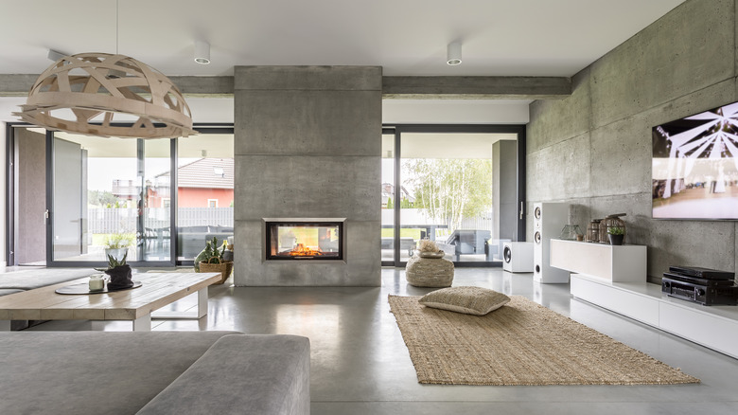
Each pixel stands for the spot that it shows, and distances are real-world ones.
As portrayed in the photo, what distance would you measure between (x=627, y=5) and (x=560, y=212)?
286cm

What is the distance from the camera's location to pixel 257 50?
193 inches

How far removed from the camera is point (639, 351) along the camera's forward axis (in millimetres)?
2799

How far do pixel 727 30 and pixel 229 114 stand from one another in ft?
20.9

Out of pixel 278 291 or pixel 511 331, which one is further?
pixel 278 291

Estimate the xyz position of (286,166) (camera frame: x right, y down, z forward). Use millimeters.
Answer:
(-1138, -566, 5359)

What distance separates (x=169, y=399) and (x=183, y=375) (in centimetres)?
17

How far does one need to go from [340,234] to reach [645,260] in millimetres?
3569

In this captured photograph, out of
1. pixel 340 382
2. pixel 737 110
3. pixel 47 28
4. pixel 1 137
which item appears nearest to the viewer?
pixel 340 382

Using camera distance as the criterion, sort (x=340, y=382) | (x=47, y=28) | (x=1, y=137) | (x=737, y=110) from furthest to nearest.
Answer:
1. (x=1, y=137)
2. (x=47, y=28)
3. (x=737, y=110)
4. (x=340, y=382)

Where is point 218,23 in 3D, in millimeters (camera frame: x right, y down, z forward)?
(-1619, -1974, 4184)

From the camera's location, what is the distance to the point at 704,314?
2.86 m

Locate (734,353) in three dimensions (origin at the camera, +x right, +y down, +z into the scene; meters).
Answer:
(2.48, 0.99, 2.65)

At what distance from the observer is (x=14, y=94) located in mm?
5816

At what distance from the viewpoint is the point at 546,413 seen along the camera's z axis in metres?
1.93

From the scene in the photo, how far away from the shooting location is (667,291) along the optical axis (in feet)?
11.0

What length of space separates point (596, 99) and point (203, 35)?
16.1 ft

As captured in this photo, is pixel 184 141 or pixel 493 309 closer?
pixel 493 309

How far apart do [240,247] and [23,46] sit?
11.6 feet

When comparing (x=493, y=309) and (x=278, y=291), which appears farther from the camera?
(x=278, y=291)

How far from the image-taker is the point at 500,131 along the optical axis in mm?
7074

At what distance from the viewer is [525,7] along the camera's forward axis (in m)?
3.84

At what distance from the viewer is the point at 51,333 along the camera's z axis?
158cm
